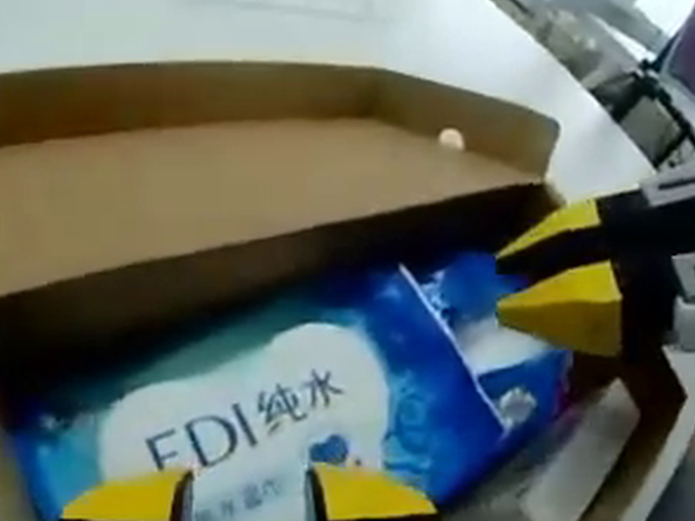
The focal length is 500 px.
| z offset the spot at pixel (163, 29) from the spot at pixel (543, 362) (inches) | 5.2 |
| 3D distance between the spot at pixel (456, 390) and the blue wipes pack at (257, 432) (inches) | 3.5 |
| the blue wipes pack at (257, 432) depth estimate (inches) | 6.5 |
